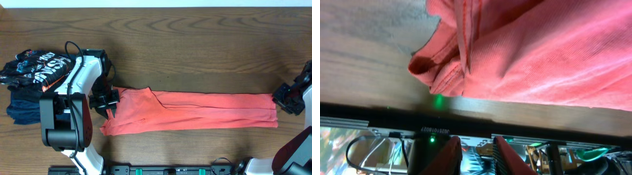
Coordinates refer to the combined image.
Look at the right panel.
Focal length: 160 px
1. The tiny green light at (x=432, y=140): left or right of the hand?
Left.
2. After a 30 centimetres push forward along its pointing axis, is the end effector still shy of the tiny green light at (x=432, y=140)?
No.
